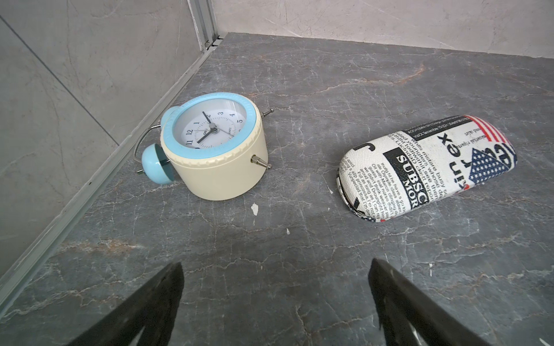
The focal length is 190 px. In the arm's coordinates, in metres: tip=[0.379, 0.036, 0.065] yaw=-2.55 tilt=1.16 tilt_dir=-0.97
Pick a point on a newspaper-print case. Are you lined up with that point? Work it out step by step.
Newspaper-print case: at (426, 167)
Going straight down, the gripper lands at: (278, 292)
Offset right in the picture ≈ 0.115 m
Offset up in the picture ≈ 0.070 m
Picture right, in the arm's axes = (cos(yaw), sin(yaw)) = (cos(-2.55), sin(-2.55)) = (-0.830, -0.558)
Picture up, in the arm's axes = (-sin(yaw), cos(yaw)) = (0.558, -0.830)
Move = offset right × picture right + offset up × picture up = 0.115 × (-0.830, -0.558) + 0.070 × (0.558, -0.830) = (-0.056, -0.122) m
Target = tip + move = (0.379, 0.036) + (-0.056, -0.122) = (0.323, -0.086) m
Length of the move = √((-0.056)² + (-0.122)²) = 0.134 m
Lined up (within 0.02 m)? 0.134 ≥ 0.02, so no
